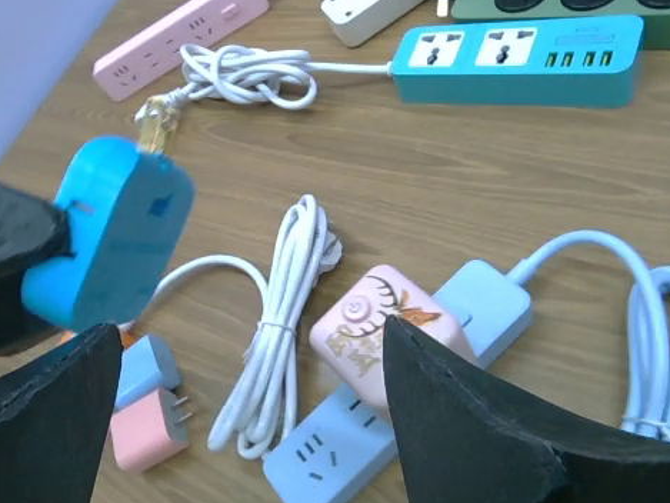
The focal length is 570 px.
Prompt: Which side of the blue plug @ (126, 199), right or left in the camera view, faces away from the pale blue power strip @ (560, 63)?
Response: Left.

Prompt: To slide the pale blue power strip toward the blue plug, which way should I push it, left or right, from the camera's view?
Response: Left.

Prompt: Trimming the image upward from its lower edge, which of the pale blue power strip or the blue plug is the first to be trimmed off?
Response: The blue plug.

